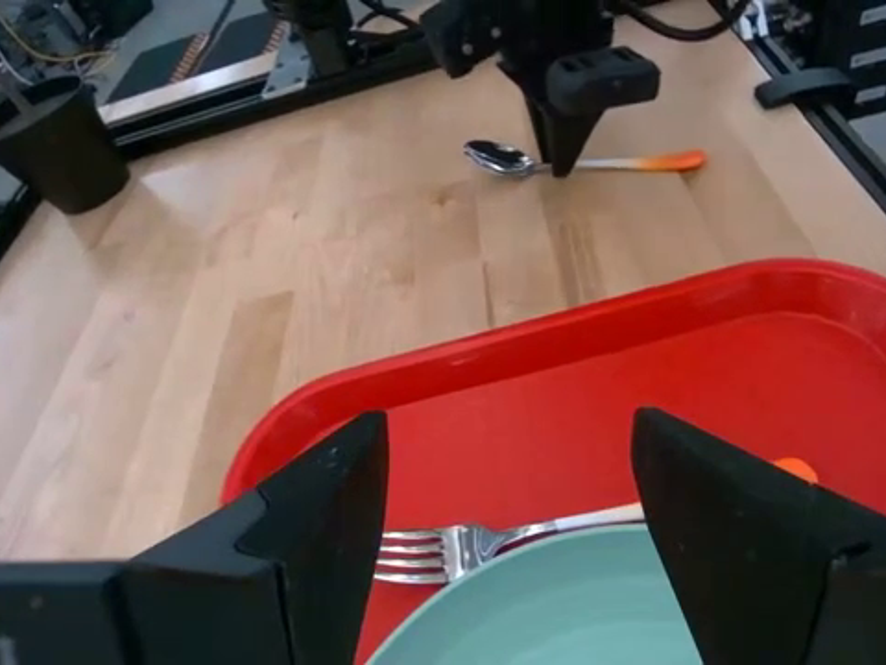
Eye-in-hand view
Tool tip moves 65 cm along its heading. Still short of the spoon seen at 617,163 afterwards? nope
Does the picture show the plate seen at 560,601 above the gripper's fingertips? nope
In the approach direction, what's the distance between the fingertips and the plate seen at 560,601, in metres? 0.088 m
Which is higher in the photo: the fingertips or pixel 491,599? the fingertips
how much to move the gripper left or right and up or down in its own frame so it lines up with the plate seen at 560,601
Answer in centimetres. 3.1 cm right / 12.1 cm down
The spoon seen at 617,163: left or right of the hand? right
